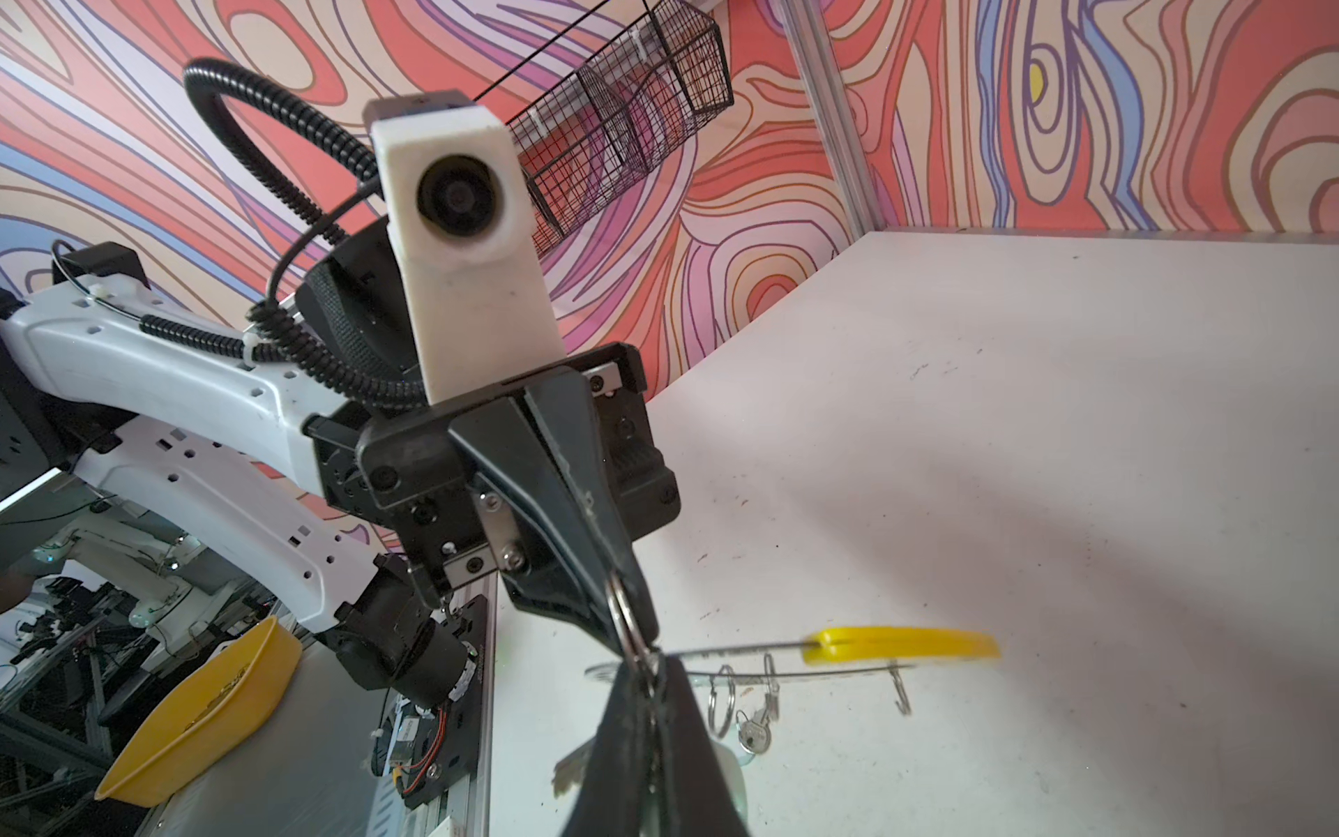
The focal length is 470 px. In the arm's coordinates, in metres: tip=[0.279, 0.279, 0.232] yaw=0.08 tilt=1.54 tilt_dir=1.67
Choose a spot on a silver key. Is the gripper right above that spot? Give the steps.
Silver key: pixel (755, 736)
Spot straight below the gripper: (637, 683)
Offset right in the image ≈ -0.041 m (as if seen from straight overhead; perspective puts the point's pixel right of the landing spot)
Offset up in the image ≈ 0.104 m (as if seen from straight overhead; perspective puts the point's pixel below the landing spot)
Image right, in the arm's axes = (cos(yaw), sin(yaw)) = (cos(0.08), sin(0.08)) = (0.997, 0.080)
Image up, in the arm's axes = (-sin(yaw), cos(yaw)) = (-0.080, 0.997)
Move = offset right × image right + offset up × image up = -0.041 × (0.997, 0.080) + 0.104 × (-0.080, 0.997) = (-0.049, 0.100) m
Target = tip + move = (0.279, 0.279) + (-0.049, 0.100) = (0.230, 0.379) m
Length of the move = √((-0.049)² + 0.100²) = 0.111 m
Lined up (within 0.02 m)? 0.111 ≥ 0.02, so no
